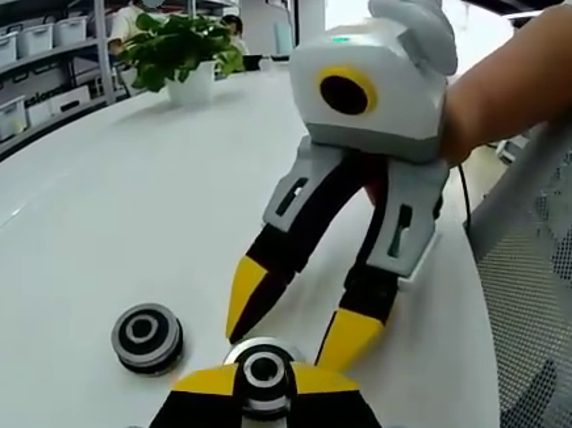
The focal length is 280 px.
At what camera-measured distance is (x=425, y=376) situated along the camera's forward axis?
0.126m

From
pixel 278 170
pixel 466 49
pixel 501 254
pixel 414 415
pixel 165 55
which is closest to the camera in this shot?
pixel 414 415

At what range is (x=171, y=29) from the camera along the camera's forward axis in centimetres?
58.4

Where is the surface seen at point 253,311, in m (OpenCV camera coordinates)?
(-0.018, 0.055, 0.148)

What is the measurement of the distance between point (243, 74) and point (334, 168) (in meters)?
1.574

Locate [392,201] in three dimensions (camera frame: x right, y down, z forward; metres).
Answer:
(0.052, -0.007, 0.129)

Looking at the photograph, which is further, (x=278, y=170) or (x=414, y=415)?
(x=278, y=170)

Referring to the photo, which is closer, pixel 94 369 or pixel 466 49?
pixel 94 369

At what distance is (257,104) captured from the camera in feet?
2.220

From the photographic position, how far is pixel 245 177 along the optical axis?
32.1 cm

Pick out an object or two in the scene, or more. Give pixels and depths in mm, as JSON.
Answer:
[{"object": "small metal wheel", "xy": [261, 369], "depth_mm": 118}]

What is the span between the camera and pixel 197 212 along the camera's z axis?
260 millimetres

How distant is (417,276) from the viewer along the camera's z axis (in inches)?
7.62

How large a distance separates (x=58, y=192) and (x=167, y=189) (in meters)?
0.202

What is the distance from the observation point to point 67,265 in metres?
0.191

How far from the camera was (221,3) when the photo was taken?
3295 mm

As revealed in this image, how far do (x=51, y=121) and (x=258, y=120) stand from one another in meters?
2.044

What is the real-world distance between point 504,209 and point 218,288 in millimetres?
277
